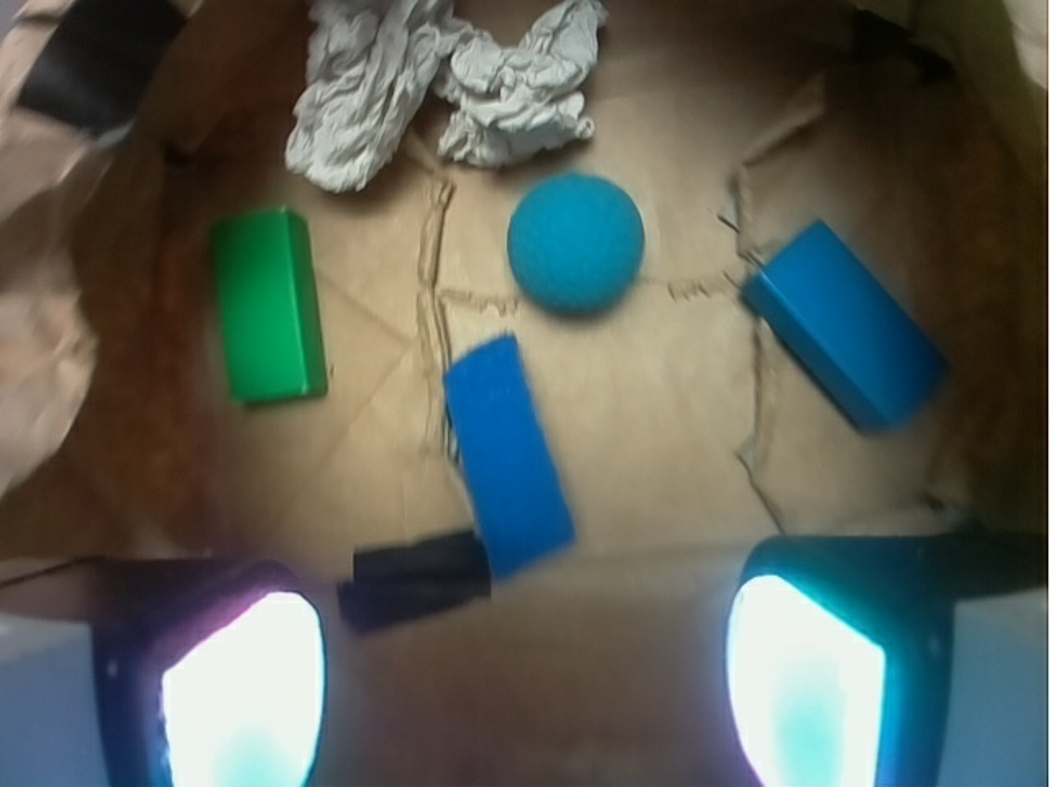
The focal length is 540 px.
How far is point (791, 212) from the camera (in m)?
0.171
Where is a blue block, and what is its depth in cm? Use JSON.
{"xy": [842, 323], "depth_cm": 15.7}
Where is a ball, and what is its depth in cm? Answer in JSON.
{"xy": [573, 243], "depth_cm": 15.3}
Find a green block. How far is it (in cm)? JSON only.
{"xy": [268, 304], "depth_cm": 18.1}
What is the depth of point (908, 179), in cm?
16.2
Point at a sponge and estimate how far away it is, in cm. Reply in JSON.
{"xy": [509, 454], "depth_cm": 16.3}
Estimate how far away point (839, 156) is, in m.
0.168
